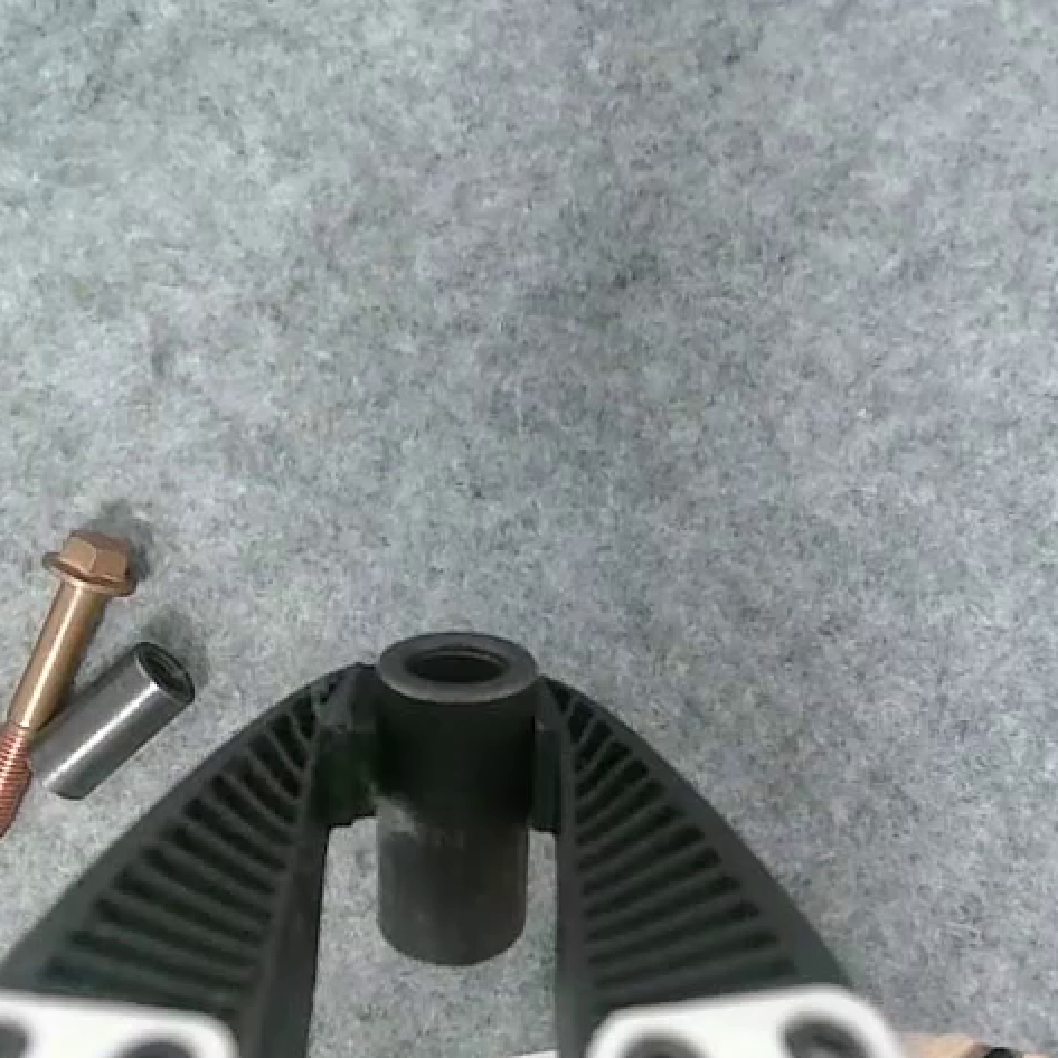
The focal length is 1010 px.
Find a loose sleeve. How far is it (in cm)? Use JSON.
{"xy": [112, 716], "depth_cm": 21.7}
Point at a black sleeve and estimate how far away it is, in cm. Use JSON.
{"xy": [450, 783], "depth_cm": 12.1}
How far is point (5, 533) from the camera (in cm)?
23.9
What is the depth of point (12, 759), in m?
0.227
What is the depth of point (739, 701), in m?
0.213
